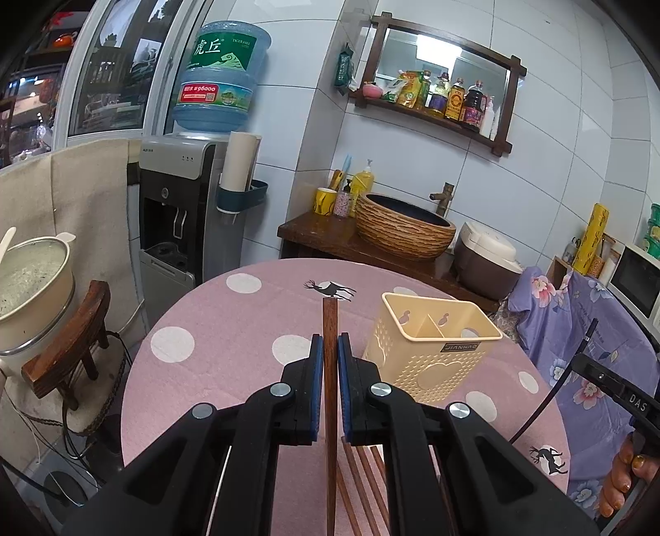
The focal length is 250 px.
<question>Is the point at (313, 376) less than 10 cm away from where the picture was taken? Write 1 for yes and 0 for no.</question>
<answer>1</answer>
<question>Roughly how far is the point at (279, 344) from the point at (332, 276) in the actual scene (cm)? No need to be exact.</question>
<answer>Somewhere around 26 cm.</answer>
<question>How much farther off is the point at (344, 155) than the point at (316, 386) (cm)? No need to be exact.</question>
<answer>101 cm farther.</answer>
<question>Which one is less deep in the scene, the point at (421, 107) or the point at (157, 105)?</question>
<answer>The point at (157, 105) is nearer.</answer>
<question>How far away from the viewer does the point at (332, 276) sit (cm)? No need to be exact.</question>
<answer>Roughly 59 cm from the viewpoint.</answer>
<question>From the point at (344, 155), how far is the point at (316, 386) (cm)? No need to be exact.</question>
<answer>Straight line: 118 cm.</answer>
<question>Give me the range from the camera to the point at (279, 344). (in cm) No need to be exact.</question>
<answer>The camera is 36 cm from the point at (279, 344).</answer>
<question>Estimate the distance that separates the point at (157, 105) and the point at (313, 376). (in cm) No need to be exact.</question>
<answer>Looks like 102 cm.</answer>
